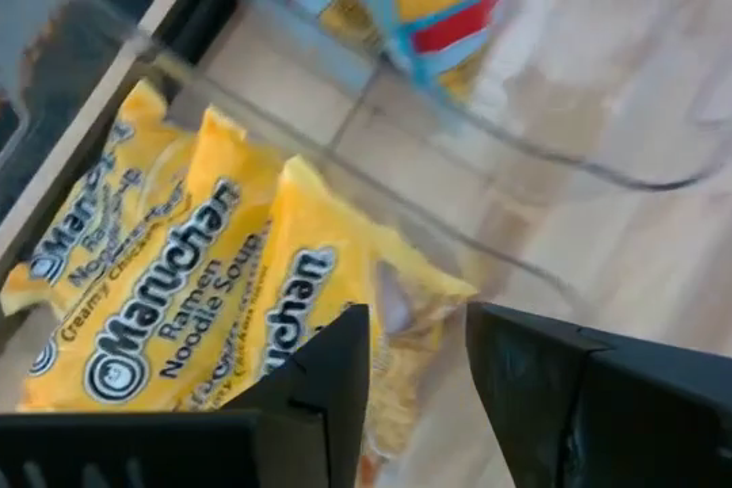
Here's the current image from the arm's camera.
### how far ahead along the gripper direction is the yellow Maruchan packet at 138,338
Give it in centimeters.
Around 5.2 centimeters.

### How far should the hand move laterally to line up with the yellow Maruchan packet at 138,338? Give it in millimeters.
104 millimeters left.

